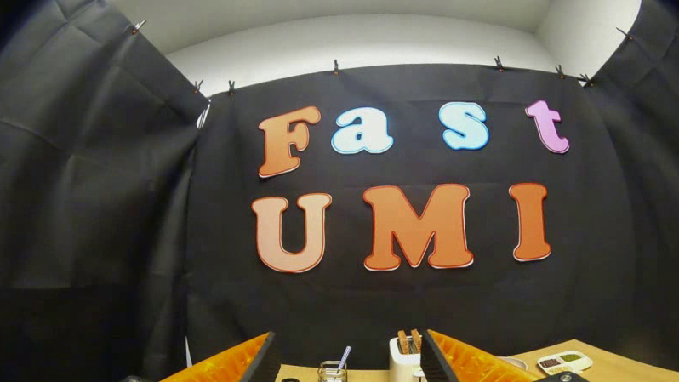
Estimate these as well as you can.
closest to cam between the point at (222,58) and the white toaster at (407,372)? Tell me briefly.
The white toaster at (407,372) is in front.
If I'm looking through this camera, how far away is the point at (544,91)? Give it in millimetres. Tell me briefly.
Roughly 923 mm from the viewpoint.
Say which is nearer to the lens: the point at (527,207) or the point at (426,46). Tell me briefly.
The point at (527,207) is the nearer one.
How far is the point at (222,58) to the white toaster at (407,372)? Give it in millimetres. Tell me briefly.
I get 2198 mm.
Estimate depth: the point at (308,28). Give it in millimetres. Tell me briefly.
Looks like 1625 mm.
